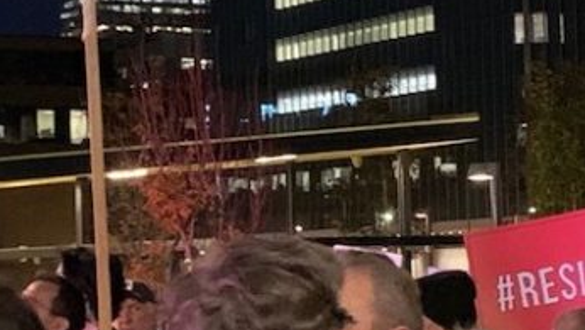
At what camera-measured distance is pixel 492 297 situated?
1024 cm

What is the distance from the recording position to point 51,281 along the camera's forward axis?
7511 millimetres

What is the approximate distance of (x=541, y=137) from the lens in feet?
221

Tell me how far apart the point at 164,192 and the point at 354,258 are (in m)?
53.9

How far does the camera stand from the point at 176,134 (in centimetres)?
6813

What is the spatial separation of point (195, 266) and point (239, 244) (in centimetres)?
10

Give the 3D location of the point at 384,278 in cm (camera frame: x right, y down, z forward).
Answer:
(22, 27, 447)

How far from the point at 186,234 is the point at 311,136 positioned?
22908 millimetres

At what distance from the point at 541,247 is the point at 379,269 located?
5.90m

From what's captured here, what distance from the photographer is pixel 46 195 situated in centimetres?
4050

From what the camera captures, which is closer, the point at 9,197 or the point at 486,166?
the point at 486,166

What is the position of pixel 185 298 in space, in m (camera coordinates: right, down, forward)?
(-0.20, 0.25, 3.49)

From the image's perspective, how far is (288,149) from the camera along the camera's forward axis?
35.7m

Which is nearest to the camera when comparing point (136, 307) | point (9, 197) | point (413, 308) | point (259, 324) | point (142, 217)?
point (259, 324)

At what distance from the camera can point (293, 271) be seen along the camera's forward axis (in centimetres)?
349

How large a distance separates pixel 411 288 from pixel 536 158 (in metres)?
63.8

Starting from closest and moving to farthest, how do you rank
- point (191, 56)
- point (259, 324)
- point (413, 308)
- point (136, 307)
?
point (259, 324) → point (413, 308) → point (136, 307) → point (191, 56)

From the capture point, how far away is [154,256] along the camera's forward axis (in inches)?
2091

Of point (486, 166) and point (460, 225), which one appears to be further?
point (460, 225)

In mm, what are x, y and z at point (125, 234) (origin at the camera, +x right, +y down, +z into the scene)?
(-5334, 2220, 59213)

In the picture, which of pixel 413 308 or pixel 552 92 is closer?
pixel 413 308

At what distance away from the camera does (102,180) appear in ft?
14.6

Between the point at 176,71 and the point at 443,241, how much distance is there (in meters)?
56.1
